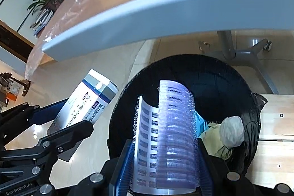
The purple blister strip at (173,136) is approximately 0.044 m in width.
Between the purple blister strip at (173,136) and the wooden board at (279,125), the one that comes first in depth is the purple blister strip.
